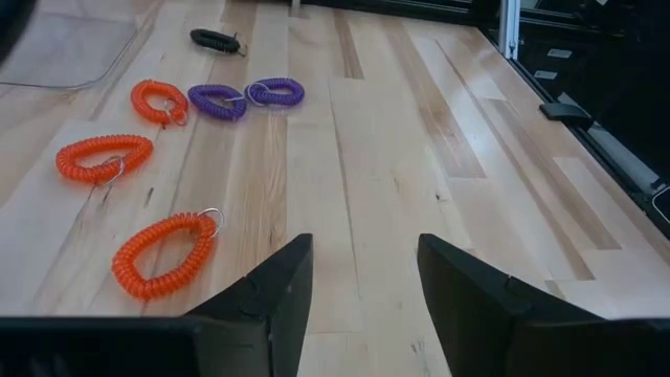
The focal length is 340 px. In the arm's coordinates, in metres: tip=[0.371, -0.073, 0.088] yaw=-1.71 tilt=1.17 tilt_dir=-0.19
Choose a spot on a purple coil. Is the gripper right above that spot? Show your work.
Purple coil: pixel (201, 92)
Going straight down, the gripper lands at: (335, 368)
Gap right in the image ≈ -0.131 m
Gap up in the image ≈ 0.230 m
Image right, in the arm's axes = (cos(yaw), sin(yaw)) = (cos(-1.71), sin(-1.71)) = (-0.139, -0.990)
Image up, in the arm's axes = (-sin(yaw), cos(yaw)) = (0.990, -0.139)
Move = gap right × image right + gap up × image up = -0.131 × (-0.139, -0.990) + 0.230 × (0.990, -0.139) = (0.246, 0.098) m
New position = tip + move = (0.371, -0.073) + (0.246, 0.098) = (0.617, 0.025) m
Length of the move = √(0.246² + 0.098²) = 0.265 m
Lined up (within 0.02 m)? 0.265 ≥ 0.02, so no
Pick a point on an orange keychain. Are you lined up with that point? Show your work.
Orange keychain: pixel (150, 88)
Going straight down, the gripper lands at: (335, 368)
Gap right in the image ≈ -0.176 m
Gap up in the image ≈ 0.225 m
Image right, in the arm's axes = (cos(yaw), sin(yaw)) = (cos(-1.71), sin(-1.71)) = (-0.139, -0.990)
Image up, in the arm's axes = (-sin(yaw), cos(yaw)) = (0.990, -0.139)
Move = gap right × image right + gap up × image up = -0.176 × (-0.139, -0.990) + 0.225 × (0.990, -0.139) = (0.247, 0.143) m
New position = tip + move = (0.371, -0.073) + (0.247, 0.143) = (0.618, 0.070) m
Length of the move = √(0.247² + 0.143²) = 0.285 m
Lined up (within 0.02 m)? 0.285 ≥ 0.02, so no
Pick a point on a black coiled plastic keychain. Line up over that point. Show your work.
Black coiled plastic keychain: pixel (207, 38)
Going straight down, the gripper lands at: (335, 368)
Gap right in the image ≈ -0.154 m
Gap up in the image ≈ 0.341 m
Image right, in the arm's axes = (cos(yaw), sin(yaw)) = (cos(-1.71), sin(-1.71)) = (-0.139, -0.990)
Image up, in the arm's axes = (-sin(yaw), cos(yaw)) = (0.990, -0.139)
Move = gap right × image right + gap up × image up = -0.154 × (-0.139, -0.990) + 0.341 × (0.990, -0.139) = (0.359, 0.105) m
New position = tip + move = (0.371, -0.073) + (0.359, 0.105) = (0.730, 0.032) m
Length of the move = √(0.359² + 0.105²) = 0.374 m
Lined up to begin with (within 0.02 m)? 0.374 ≥ 0.02, so no
